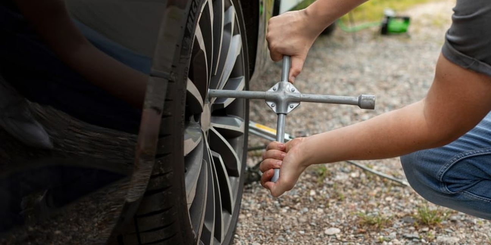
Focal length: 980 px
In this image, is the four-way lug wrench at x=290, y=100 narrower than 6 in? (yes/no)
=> No
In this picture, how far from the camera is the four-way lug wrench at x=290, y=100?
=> ~200 cm
